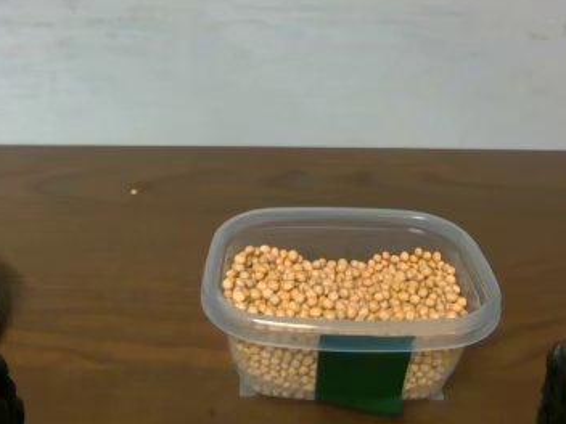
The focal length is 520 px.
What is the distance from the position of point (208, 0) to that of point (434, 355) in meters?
0.44

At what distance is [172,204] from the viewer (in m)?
0.50

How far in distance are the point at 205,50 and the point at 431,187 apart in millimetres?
284

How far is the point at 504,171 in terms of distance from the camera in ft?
1.94

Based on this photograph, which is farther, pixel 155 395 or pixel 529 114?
pixel 529 114

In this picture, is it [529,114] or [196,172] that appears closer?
[196,172]

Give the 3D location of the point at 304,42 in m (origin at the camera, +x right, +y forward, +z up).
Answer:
(0.023, 0.573, 0.184)

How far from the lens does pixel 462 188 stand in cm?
54.7

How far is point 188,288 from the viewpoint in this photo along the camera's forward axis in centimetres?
38.6

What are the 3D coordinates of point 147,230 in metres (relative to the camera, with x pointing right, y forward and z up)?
(-0.119, 0.455, -0.016)

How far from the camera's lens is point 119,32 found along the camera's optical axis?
0.56 meters

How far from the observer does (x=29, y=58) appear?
566mm

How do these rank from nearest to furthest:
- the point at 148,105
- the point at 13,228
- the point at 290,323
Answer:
the point at 290,323
the point at 13,228
the point at 148,105

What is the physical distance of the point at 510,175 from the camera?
22.73 inches

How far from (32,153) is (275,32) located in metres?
0.31

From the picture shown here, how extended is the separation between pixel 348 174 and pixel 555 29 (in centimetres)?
28.0

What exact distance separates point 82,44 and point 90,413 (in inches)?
16.47

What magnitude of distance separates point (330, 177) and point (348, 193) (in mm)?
36

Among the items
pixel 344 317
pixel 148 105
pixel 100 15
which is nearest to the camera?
pixel 344 317

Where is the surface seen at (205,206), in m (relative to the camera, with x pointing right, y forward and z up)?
(-0.074, 0.493, 0.005)

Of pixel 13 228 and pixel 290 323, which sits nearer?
pixel 290 323

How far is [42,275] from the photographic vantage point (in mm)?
399

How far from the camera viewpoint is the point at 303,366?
27.1cm
